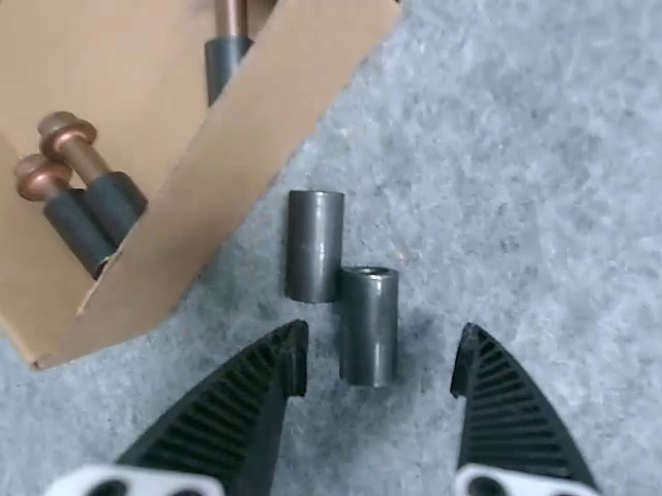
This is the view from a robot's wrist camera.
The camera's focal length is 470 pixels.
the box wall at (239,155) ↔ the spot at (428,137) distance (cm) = 5.8
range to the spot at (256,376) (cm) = 10.3
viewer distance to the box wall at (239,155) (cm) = 13.8
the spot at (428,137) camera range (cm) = 14.6
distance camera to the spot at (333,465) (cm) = 16.5
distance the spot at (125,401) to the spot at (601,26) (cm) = 22.2
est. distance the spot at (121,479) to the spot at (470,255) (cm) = 10.8
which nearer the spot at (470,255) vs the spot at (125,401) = spot at (470,255)
